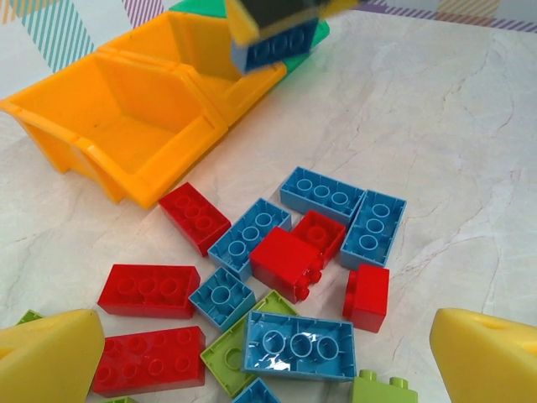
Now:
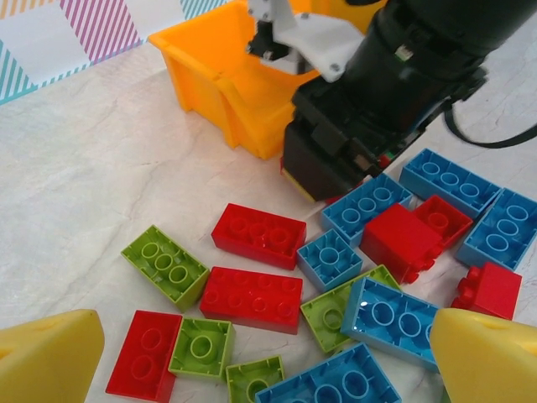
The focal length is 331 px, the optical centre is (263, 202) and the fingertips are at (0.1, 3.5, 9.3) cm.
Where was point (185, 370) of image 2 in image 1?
out of view
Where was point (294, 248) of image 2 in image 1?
[185, 295]
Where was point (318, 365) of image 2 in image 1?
out of view
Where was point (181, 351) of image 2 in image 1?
out of view
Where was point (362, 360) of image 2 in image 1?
[263, 395]
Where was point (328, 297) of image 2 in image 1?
[228, 337]
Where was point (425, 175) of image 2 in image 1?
[300, 192]
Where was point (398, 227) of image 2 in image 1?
[279, 251]
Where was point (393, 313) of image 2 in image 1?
[283, 339]
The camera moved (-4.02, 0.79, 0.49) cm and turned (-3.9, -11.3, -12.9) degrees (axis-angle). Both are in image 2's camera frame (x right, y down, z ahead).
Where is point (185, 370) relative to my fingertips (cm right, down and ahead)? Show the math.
Match in image 1: out of view, so can't triangulate
Estimated depth ≈ 19.0 cm
Right of the camera ≈ -4.5 cm
Down from the camera ≈ 9.8 cm
Offset = (right, down, depth) − fingertips = (-4.5, 9.8, 19.0) − (0.1, 3.5, 9.3) = (-4.6, 6.3, 9.7) cm
Between the fingers? no
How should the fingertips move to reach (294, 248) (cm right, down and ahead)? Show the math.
Match in image 1: (185, 295)
Lens distortion: small
Without the rotation = (185, 295) rotated by (3.9, 11.3, 12.9) degrees = (237, 257)
Shift in x = 237 − 294 = -57 px
Pixels from centre = 237 − 263 = -26 px
Depth = (focal length × move right − pixels from centre × move ahead) / shift = (331 × (-4.02) − (-26) × 0.49) / (-57) = (-1330.62 − (-12.74)) / (-57) = -1317.88 / (-57) = 23.1 cm
Right of the camera = (x − centre x) × depth / focal length = (294 − 263) × 23.1 / 331 = 2.2 cm
Down from the camera = (y − centre y) × depth / focal length = (248 − 202) × 23.1 / 331 = 3.2 cm
Offset = (right, down, depth) − fingertips = (2.2, 3.2, 23.1) − (0.1, 3.5, 9.3) = (2.1, -0.3, 13.8) cm
Between the fingers? no
